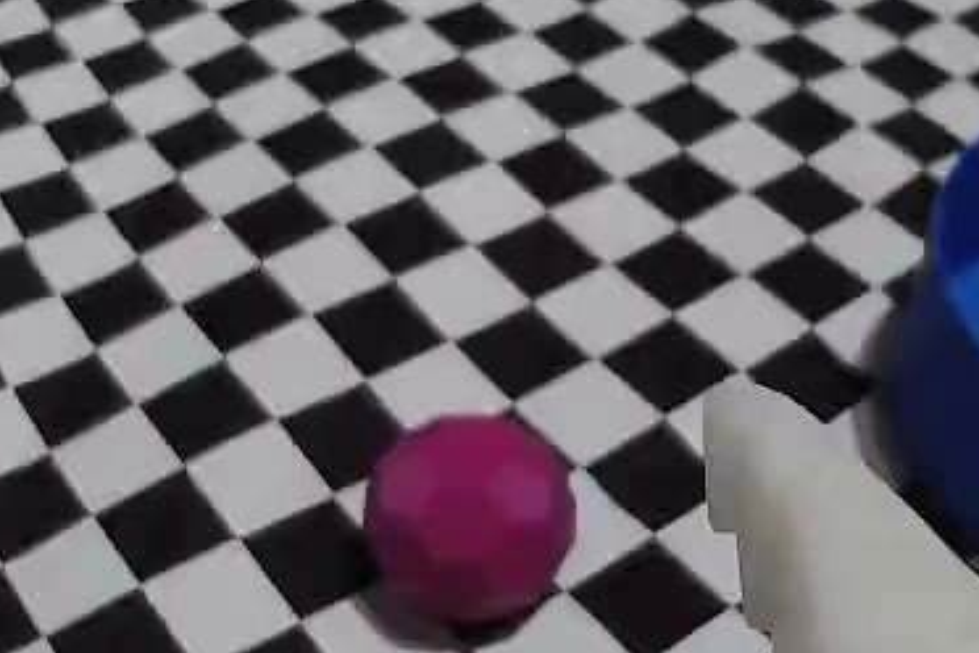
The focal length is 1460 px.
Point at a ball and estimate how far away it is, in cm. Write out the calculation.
Position in the image: (469, 514)
Edge pixels: (364, 521), (575, 521)
Span in pixels = 575 - 364 = 211 px
Physical span ≈ 3.3 cm
Distance from the camera = focal length * physical span / span in pixels = 1460 * 3.3 / 211 = 22.8 cm
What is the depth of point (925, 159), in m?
0.340
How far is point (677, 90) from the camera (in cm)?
35.5
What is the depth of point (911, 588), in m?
0.089
